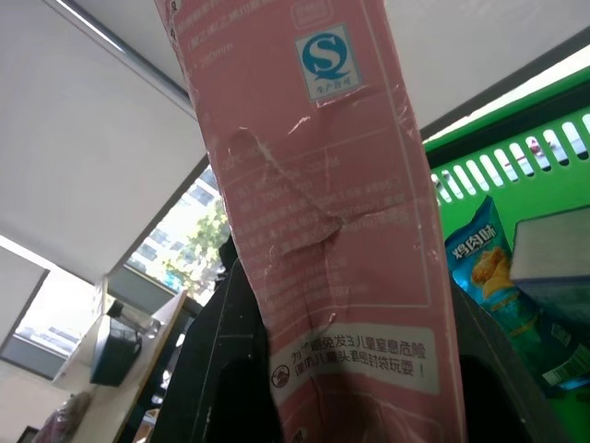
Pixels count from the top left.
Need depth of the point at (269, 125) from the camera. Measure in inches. That's 2.5in.
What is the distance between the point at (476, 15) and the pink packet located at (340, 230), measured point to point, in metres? 0.603m or so.
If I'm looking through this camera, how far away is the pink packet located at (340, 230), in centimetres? The pink packet located at (340, 230) sits about 6.5cm away.
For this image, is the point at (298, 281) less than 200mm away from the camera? yes
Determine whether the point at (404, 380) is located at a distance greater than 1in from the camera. yes
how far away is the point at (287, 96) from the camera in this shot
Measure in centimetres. Estimated at 6.2cm.
